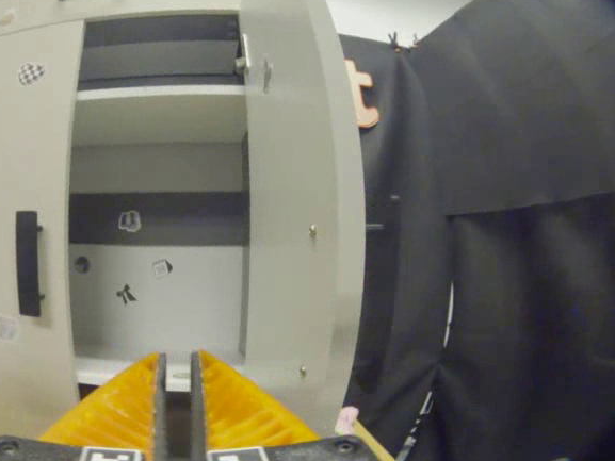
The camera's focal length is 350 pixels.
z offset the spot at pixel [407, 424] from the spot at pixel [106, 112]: 764 mm
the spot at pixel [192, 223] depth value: 641 mm
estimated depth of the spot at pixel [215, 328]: 657 mm
